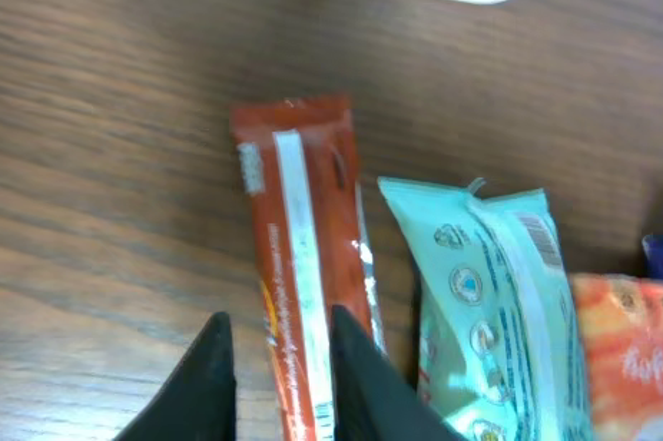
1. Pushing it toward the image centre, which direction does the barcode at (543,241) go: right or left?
Left.
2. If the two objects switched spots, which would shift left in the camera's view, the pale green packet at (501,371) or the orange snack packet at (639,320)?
The orange snack packet.
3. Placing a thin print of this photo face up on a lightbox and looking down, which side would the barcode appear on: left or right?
Right.
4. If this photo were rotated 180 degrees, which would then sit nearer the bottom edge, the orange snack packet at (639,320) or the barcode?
The barcode.
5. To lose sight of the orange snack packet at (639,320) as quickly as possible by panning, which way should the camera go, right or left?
Left.
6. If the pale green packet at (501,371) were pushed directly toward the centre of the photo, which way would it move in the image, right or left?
Left.
